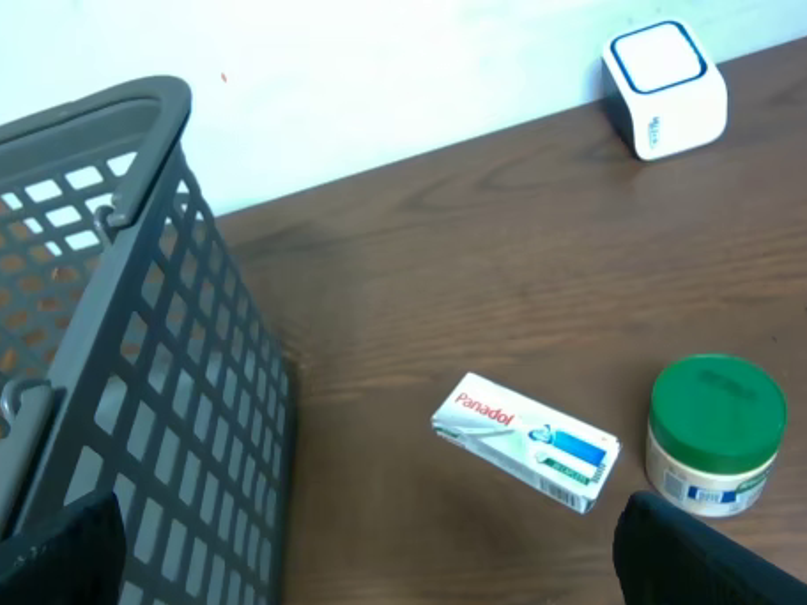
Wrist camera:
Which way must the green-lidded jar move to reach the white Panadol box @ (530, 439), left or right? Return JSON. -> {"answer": "left"}
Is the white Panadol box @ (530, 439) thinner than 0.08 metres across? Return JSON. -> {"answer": true}
